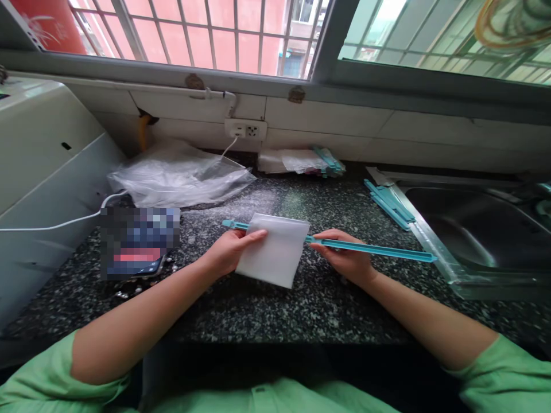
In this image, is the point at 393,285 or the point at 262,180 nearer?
the point at 393,285

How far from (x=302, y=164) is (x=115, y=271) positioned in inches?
18.96

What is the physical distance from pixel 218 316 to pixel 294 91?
2.023 feet

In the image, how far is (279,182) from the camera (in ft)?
1.640

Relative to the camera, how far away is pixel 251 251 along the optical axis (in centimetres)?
28.4

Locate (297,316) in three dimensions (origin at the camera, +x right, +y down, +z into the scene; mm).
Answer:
(32, 217, 270)

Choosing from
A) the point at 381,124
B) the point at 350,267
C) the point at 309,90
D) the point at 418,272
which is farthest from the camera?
the point at 381,124

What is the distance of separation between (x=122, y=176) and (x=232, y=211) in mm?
273

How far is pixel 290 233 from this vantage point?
278 millimetres

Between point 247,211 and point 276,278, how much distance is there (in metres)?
0.195

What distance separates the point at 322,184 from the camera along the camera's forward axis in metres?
0.514

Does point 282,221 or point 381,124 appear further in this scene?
point 381,124

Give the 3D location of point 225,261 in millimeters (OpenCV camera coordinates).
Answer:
(-70, 104, 253)

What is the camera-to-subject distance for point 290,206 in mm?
438

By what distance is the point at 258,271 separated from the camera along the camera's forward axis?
11.00 inches

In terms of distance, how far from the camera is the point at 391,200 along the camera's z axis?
1.597ft

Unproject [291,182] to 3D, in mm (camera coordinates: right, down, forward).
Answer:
(45, -89, 505)

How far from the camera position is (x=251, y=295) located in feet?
0.930

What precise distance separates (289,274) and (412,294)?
17.5 cm

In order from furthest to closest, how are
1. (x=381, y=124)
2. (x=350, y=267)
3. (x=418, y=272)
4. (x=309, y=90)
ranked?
1. (x=381, y=124)
2. (x=309, y=90)
3. (x=418, y=272)
4. (x=350, y=267)

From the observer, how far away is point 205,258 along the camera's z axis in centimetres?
24.6

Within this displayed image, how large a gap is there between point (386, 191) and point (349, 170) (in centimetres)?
14.6

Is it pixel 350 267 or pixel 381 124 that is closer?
pixel 350 267
